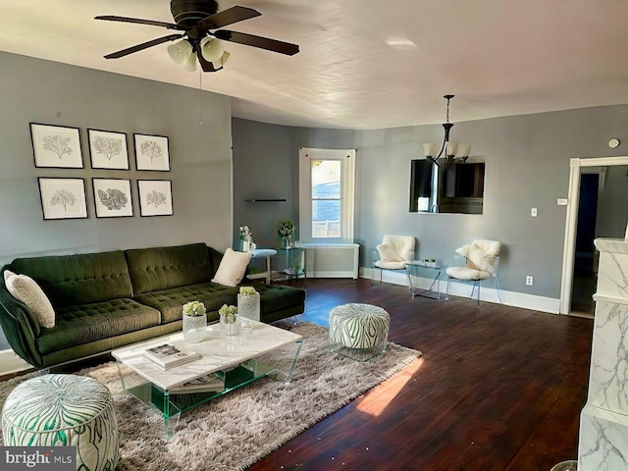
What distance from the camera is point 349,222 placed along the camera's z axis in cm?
720

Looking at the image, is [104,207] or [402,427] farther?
[104,207]

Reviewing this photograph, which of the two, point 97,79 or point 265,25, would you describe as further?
point 97,79

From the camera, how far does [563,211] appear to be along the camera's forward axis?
505 centimetres

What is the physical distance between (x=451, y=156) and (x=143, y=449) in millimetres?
4778

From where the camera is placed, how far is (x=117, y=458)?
202cm

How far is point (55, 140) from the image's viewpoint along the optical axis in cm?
354

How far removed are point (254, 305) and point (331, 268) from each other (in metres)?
3.62

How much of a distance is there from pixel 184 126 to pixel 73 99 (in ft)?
3.60

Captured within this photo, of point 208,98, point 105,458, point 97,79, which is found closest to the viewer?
point 105,458

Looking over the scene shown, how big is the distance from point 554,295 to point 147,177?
514 centimetres

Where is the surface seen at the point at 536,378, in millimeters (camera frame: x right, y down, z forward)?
(1817, 1167, 3277)

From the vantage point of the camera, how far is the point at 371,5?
7.52 ft

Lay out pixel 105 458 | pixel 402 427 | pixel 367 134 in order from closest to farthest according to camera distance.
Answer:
pixel 105 458, pixel 402 427, pixel 367 134

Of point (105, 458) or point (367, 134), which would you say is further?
point (367, 134)

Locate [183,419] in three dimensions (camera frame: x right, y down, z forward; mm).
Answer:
(-830, 1166, 2541)

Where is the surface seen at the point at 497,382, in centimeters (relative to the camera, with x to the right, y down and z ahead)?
(146, 117, 320)

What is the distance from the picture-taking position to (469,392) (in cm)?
301

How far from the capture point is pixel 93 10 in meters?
2.46

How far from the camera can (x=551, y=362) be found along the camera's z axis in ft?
11.8

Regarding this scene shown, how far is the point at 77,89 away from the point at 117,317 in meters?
2.11

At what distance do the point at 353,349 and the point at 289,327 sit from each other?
0.87 meters

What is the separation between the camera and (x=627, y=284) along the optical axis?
1.76 m
